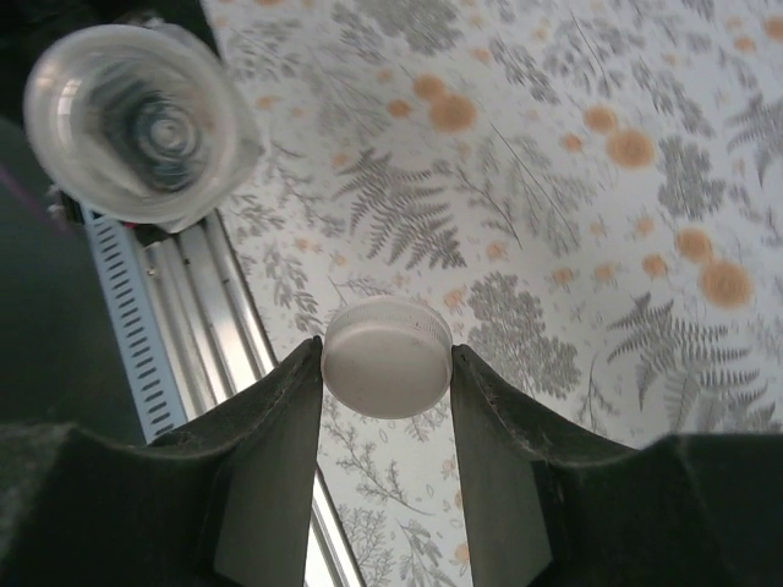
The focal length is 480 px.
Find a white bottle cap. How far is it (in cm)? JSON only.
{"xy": [388, 358], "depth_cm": 13.6}
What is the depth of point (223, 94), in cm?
9.5
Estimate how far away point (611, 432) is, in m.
0.377
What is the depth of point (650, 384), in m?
0.384
